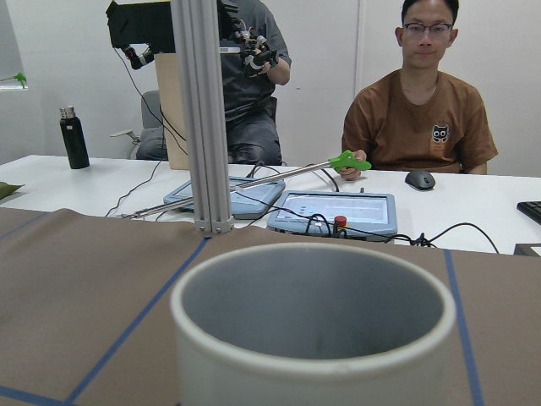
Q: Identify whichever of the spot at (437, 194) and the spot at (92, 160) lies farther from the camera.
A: the spot at (92, 160)
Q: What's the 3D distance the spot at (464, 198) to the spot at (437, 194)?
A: roughly 7.0 cm
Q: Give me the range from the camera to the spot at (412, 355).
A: roughly 13.0 cm
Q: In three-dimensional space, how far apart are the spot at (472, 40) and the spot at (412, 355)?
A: roughly 248.1 cm
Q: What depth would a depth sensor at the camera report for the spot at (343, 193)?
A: roughly 106.0 cm
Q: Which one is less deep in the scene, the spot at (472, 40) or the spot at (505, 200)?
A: the spot at (505, 200)
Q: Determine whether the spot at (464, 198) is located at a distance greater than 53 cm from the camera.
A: yep
